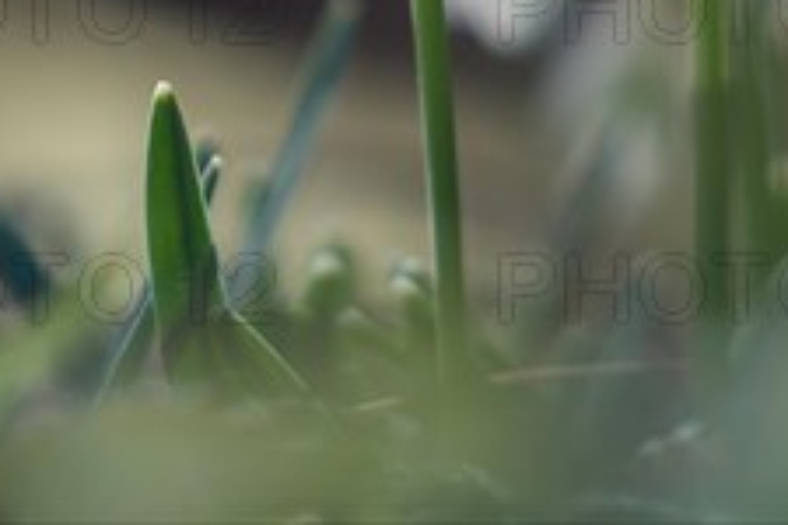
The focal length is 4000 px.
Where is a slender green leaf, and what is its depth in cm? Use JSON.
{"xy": [180, 243], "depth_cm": 27.4}
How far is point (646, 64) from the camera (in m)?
0.411
